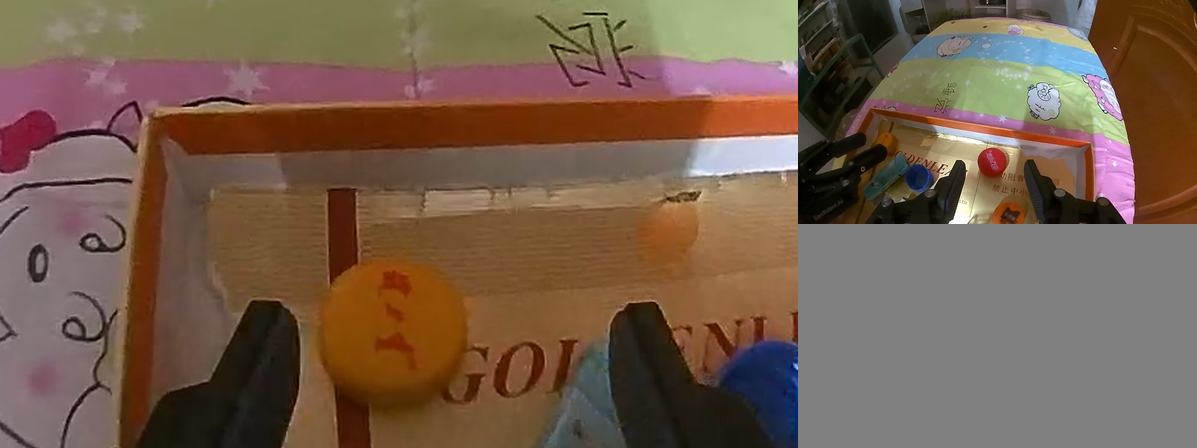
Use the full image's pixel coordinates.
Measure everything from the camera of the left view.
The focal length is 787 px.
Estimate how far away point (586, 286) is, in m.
0.169
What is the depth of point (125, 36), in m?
0.203
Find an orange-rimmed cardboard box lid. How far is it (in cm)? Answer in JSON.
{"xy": [600, 122], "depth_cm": 16.5}
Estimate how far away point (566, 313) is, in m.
0.165
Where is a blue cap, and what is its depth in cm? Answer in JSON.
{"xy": [786, 391], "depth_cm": 14.3}
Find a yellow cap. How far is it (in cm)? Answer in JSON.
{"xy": [393, 332], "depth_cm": 14.6}
